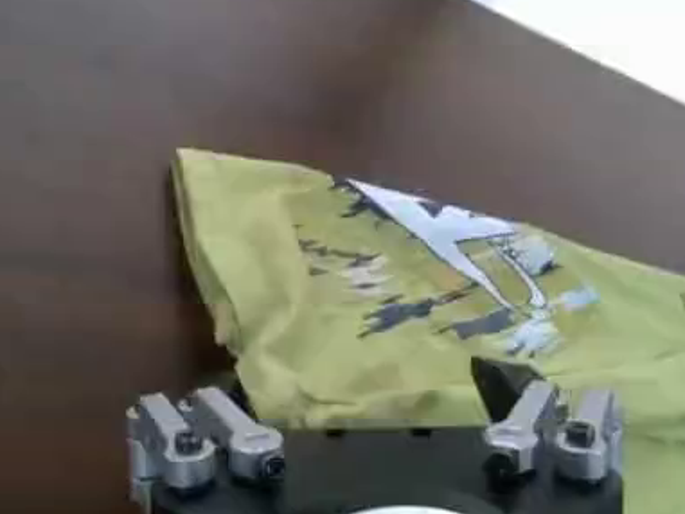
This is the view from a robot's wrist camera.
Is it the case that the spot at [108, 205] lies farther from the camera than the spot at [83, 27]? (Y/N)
N
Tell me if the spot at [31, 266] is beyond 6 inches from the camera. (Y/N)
Y
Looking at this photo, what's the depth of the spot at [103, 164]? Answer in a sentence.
Measured from the camera, the spot at [103, 164] is 11.5 inches away.
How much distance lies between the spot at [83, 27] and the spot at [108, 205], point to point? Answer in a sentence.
The Euclidean distance from the spot at [83, 27] to the spot at [108, 205] measures 4.9 inches.
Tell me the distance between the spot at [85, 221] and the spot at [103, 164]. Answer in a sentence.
The direct distance between the spot at [85, 221] and the spot at [103, 164] works out to 1.4 inches.
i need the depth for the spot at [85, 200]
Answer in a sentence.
The z-distance from the camera to the spot at [85, 200] is 10.9 inches.
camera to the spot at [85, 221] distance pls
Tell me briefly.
The depth of the spot at [85, 221] is 10.7 inches.
